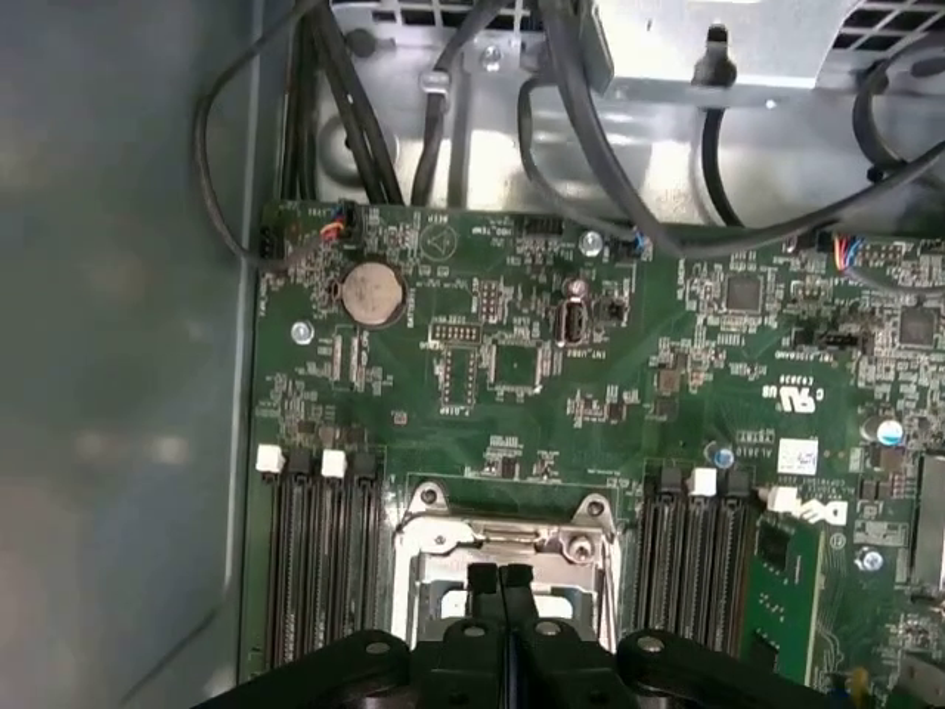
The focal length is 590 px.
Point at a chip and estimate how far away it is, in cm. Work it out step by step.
Position in the image: (743, 288)
Edge pixels: (743, 275), (743, 312)
Apparent size = 312 - 275 = 37 px
True size ≈ 1.2 cm
Depth = focal length · true size / apparent size = 590 · 1.2 / 37 = 19.1 cm
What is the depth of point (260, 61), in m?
0.19
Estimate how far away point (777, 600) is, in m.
0.17
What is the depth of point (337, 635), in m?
0.20
